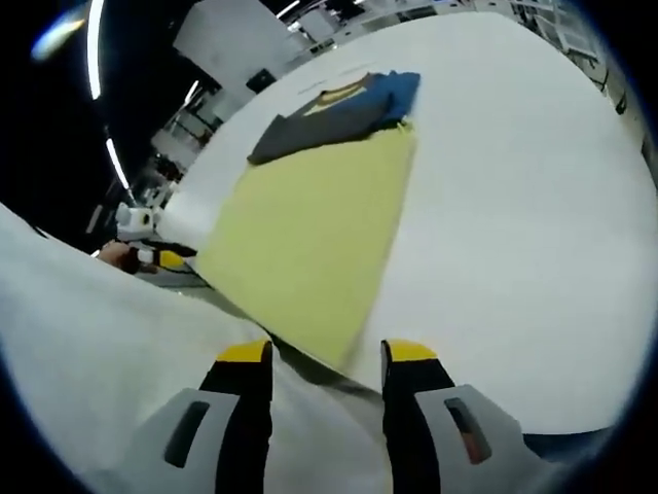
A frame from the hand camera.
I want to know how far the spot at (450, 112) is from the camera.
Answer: 7 in.
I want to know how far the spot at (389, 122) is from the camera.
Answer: 9 in.
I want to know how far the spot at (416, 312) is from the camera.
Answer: 5 in.
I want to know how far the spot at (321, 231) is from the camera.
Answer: 8 in.
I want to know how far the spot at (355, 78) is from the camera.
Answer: 14 in.
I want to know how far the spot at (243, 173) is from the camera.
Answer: 17 in.
